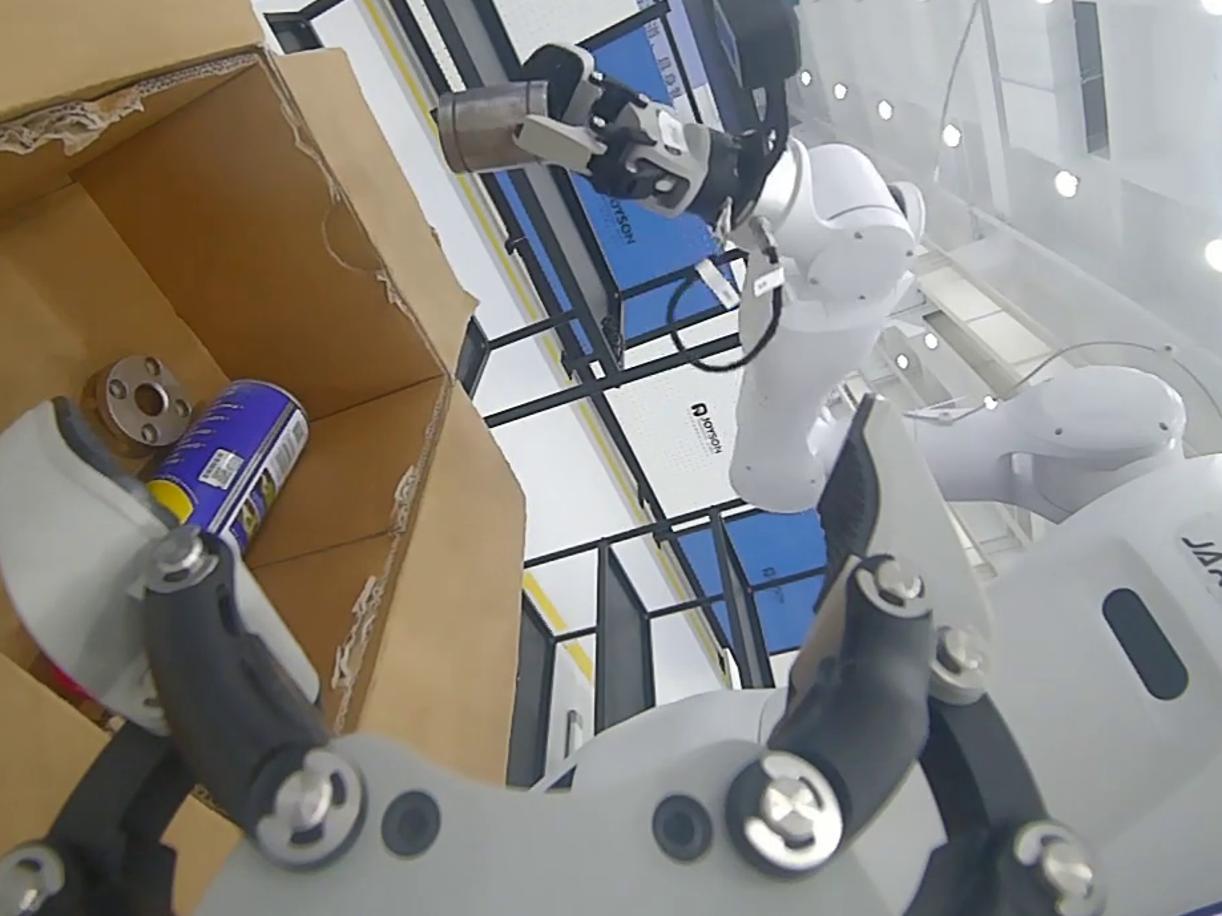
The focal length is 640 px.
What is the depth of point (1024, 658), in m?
0.387
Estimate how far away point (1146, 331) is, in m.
4.163
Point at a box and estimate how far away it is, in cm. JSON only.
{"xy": [29, 146], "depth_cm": 19.2}
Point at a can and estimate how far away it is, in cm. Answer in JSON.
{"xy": [224, 473], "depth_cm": 32.4}
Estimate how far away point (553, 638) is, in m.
2.110
